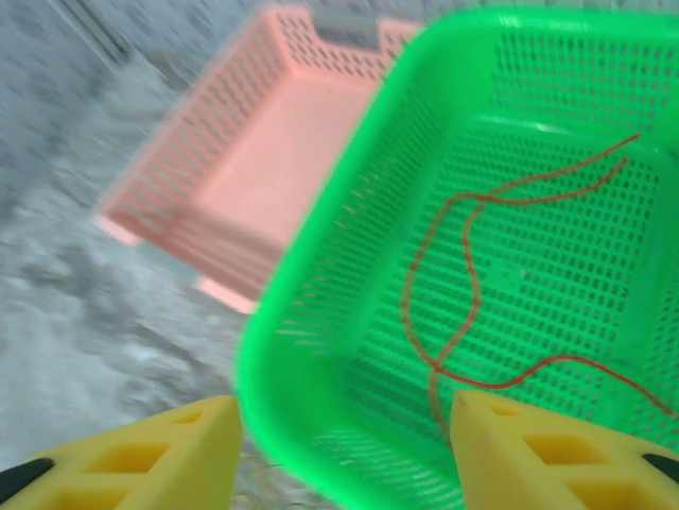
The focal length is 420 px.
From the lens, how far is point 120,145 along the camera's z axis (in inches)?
21.41

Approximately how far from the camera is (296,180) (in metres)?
0.435

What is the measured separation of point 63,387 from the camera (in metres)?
0.407

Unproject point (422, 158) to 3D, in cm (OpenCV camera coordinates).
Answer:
(7.5, -8.8, 37.8)

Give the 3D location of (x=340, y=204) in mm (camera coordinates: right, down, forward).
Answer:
(-1, -37, 301)

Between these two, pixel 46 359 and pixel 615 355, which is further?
pixel 46 359

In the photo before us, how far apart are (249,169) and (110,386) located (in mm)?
259

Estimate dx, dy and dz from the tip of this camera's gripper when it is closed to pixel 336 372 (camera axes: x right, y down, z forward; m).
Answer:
(-0.004, 0.058, 0.240)

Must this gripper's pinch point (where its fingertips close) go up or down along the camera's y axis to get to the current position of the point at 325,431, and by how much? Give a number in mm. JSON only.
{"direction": "down", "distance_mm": 79}

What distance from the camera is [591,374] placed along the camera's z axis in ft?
0.946

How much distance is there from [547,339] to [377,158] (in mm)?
187

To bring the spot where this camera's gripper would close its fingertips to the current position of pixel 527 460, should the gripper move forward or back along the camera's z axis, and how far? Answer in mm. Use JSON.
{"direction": "back", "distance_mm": 31}

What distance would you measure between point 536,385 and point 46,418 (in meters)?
0.442

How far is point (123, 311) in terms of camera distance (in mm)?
426

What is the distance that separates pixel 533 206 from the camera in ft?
1.149

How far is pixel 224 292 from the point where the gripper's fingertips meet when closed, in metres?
0.228

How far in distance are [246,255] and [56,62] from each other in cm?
47.7

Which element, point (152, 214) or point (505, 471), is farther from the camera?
point (152, 214)

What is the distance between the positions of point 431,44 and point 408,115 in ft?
0.197

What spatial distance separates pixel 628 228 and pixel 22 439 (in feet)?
1.875

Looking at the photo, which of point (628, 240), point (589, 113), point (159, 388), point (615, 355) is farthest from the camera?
point (159, 388)

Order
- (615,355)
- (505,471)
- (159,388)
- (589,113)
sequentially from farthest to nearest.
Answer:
(159,388)
(589,113)
(615,355)
(505,471)

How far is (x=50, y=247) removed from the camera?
49.7 centimetres

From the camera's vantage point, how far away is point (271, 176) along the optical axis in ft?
1.464

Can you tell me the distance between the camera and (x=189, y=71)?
57.3cm

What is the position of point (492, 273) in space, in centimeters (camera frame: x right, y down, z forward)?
(12.3, 1.5, 33.6)
